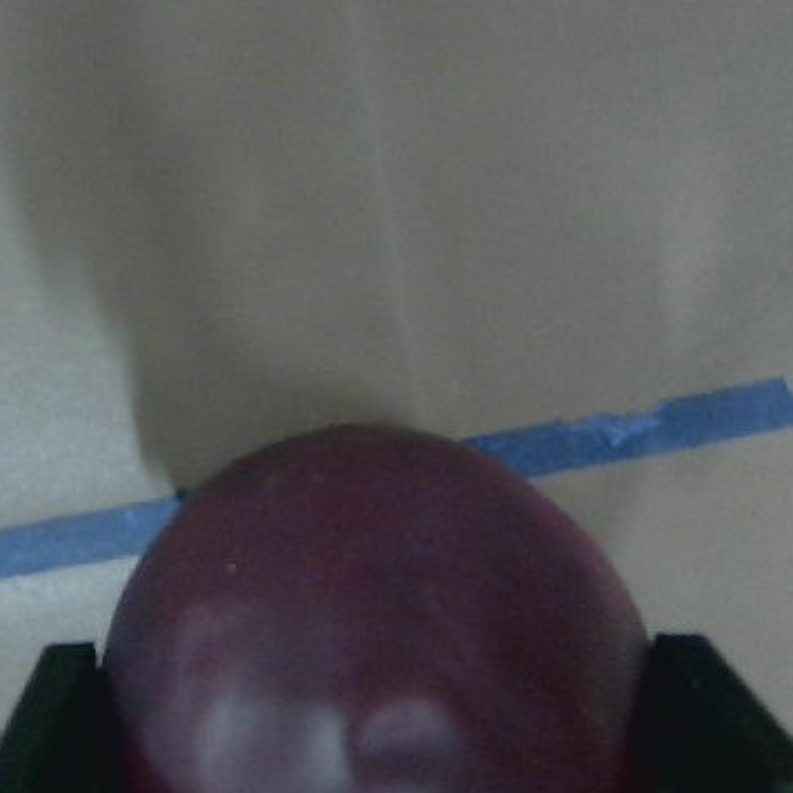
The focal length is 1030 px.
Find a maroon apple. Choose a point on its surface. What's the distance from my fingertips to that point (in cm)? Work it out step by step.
Where the fingertips would meet: at (369, 674), depth ≈ 16.0 cm
Maroon apple: at (369, 640), depth ≈ 11.6 cm
Ahead = object depth - fingertip depth = 11.6 - 16.0 = -4.4 cm
Right of the fingertips ≈ -0.3 cm
Down from the fingertips ≈ -2.0 cm
Straight-line distance = √(ahead² + right² + down²) = √((-4.4)² + (-0.3)² + (-2.0)²) = 4.8 cm
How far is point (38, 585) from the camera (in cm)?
17.8
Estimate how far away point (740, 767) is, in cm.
11.8
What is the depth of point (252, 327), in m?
0.161
